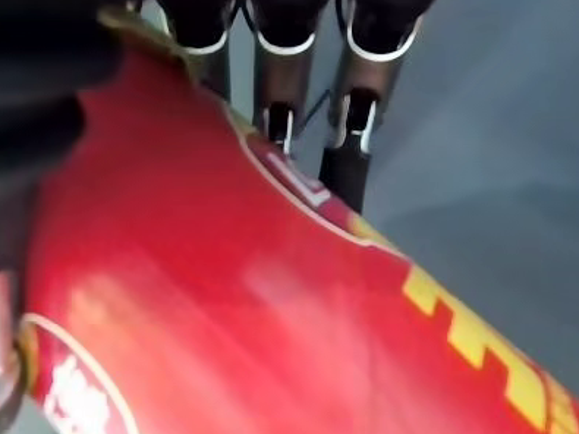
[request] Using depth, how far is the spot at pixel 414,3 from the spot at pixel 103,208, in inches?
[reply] 2.5 in or so.
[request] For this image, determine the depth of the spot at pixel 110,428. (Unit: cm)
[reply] Looks like 6.9 cm.
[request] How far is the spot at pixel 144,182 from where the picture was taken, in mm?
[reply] 77 mm.
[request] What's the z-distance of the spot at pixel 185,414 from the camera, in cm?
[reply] Its depth is about 6.6 cm.
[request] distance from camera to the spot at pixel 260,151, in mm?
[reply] That's 91 mm.
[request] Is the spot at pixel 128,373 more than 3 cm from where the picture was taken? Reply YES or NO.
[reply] YES
